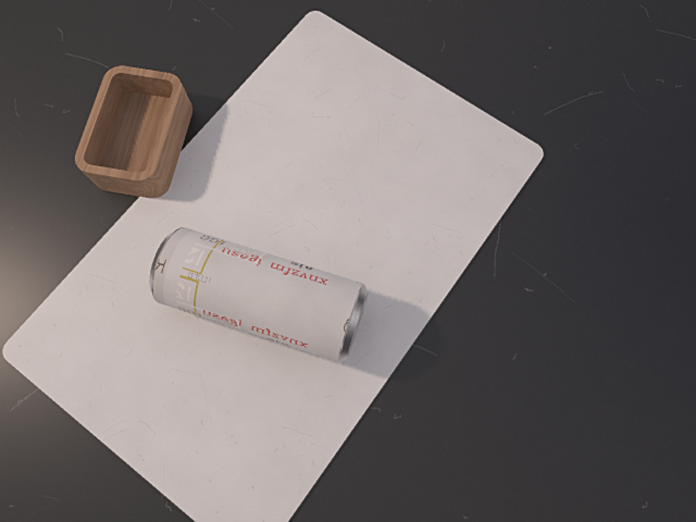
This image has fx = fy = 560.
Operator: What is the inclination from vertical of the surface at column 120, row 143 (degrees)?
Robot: Roughly 90°
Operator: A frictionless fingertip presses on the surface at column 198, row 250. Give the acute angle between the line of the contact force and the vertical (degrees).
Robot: Roughly 21°
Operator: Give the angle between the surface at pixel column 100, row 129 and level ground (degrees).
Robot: Roughly 90°
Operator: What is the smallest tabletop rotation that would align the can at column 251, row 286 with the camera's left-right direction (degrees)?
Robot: Roughly 18°
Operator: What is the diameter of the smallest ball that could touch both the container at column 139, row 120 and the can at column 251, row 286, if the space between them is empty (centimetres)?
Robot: Roughly 5 cm
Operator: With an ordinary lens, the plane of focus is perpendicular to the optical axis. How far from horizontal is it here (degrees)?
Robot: Roughly 17°
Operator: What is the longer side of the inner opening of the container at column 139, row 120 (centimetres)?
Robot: Roughly 8 cm
